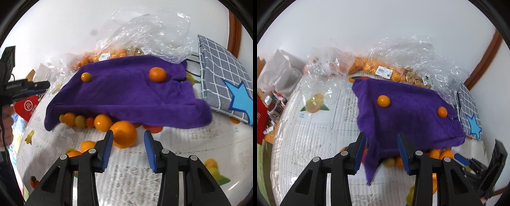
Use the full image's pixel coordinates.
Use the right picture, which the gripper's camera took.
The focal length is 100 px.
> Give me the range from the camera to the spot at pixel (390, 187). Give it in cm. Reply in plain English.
I'd estimate 15 centimetres.
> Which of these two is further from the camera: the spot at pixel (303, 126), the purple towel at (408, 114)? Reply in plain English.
I'd go with the purple towel at (408, 114).
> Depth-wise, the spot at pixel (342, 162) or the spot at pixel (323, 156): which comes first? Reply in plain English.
I'd say the spot at pixel (342, 162).
